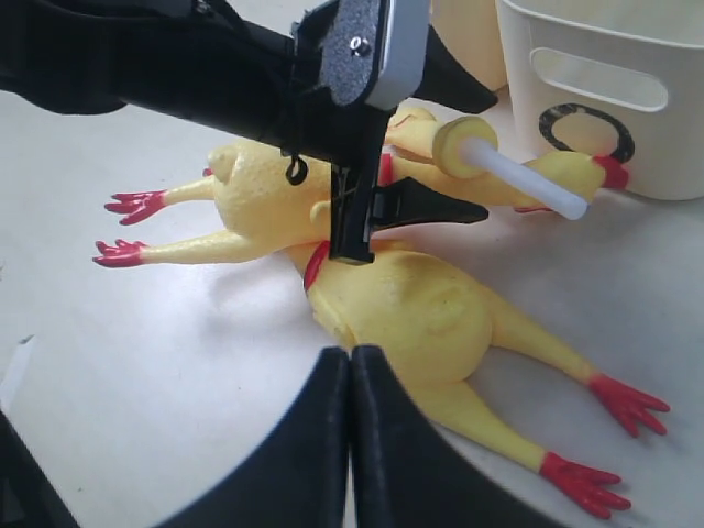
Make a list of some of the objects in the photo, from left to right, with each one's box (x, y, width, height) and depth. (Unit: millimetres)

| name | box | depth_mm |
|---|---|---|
| yellow rubber chicken | [94, 139, 237, 128] | 346 |
| yellow rubber chicken | [286, 240, 383, 279] | 299 |
| yellow rubber chicken | [385, 107, 243, 105] | 365 |
| beige container | [431, 0, 76, 90] | 404 |
| white plastic bin | [496, 0, 208, 200] | 313 |
| black ring | [538, 103, 97, 61] | 345 |

